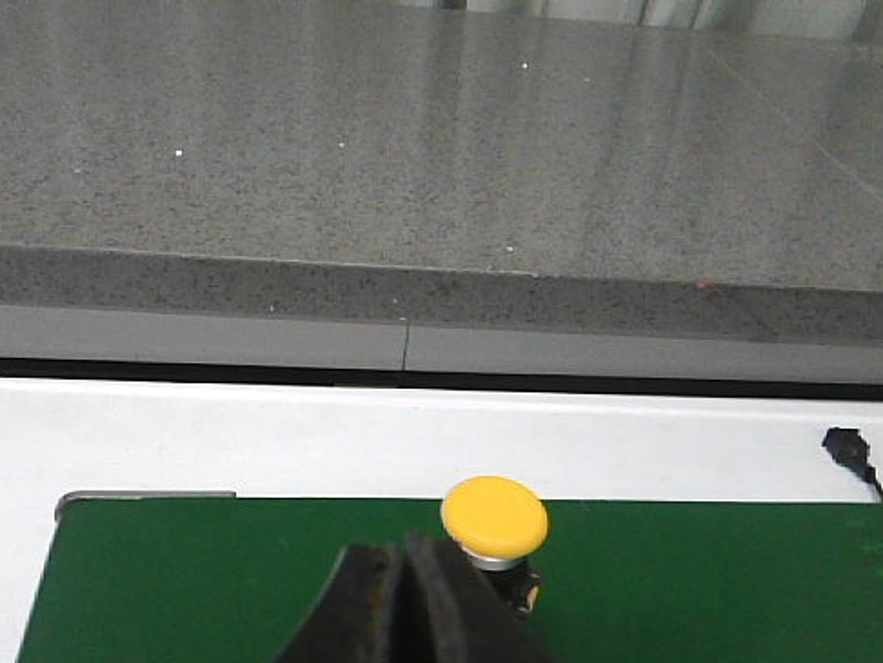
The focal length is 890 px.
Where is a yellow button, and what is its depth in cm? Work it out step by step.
Pixel: (493, 516)
Edges: (442, 517), (545, 517)
Apparent span = 545 - 442 = 103 px
Physical span ≈ 3.6 cm
Distance from the camera = focal length * physical span / apparent span = 890 * 3.6 / 103 = 31.1 cm
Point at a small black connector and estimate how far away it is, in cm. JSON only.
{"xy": [843, 444], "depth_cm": 59.0}
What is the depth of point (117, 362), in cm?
59.6
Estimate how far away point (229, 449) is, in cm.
54.5
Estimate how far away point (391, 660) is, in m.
0.095
